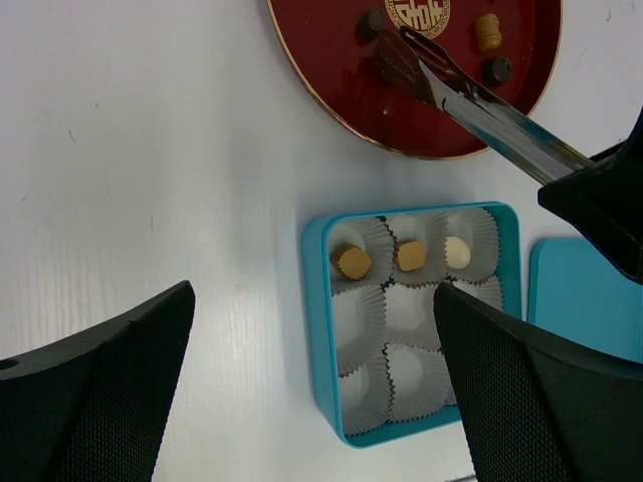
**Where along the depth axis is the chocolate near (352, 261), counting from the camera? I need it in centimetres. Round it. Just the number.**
33

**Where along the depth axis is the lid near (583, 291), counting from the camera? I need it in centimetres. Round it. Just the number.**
45

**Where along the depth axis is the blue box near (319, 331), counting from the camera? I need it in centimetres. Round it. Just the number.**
31

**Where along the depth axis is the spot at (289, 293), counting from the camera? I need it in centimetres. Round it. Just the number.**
34

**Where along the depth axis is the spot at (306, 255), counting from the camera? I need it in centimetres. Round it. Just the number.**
33

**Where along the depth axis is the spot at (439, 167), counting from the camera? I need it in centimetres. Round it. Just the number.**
38

